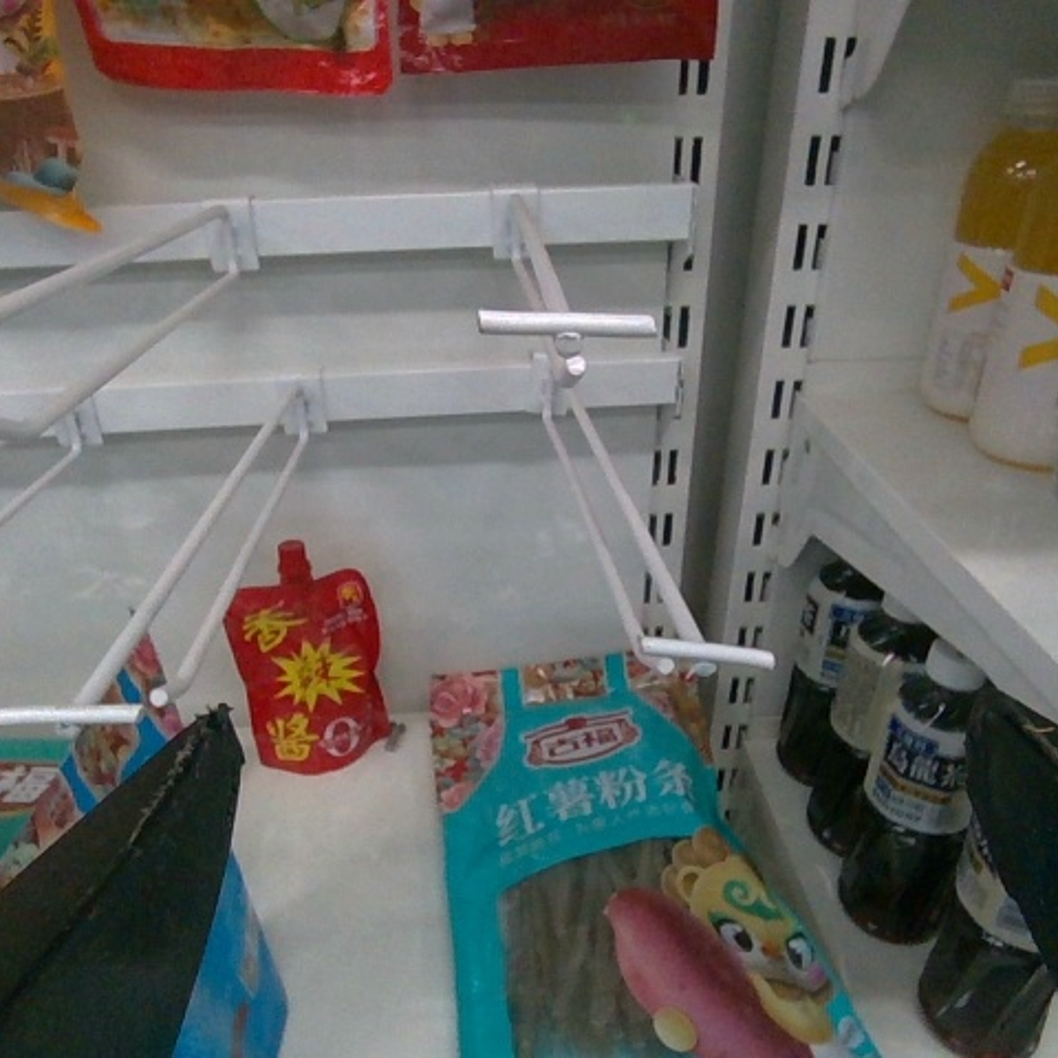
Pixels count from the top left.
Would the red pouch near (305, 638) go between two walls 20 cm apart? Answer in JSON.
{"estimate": true}
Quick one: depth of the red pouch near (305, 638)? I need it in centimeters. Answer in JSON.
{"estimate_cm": 57.9}
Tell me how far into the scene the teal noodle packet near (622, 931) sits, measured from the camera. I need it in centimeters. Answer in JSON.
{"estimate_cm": 45.1}
